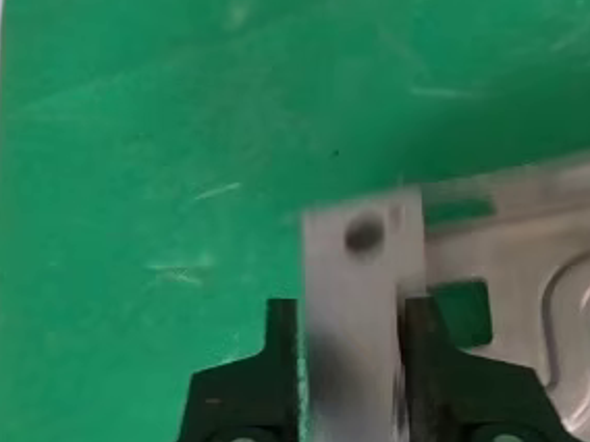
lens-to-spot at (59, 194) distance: 264 millimeters.
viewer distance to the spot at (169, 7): 270 millimeters.
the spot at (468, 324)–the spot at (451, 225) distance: 23 millimeters.
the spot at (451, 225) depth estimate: 201 millimeters.
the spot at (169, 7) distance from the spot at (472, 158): 110 millimeters.
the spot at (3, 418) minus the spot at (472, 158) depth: 36 millimeters.
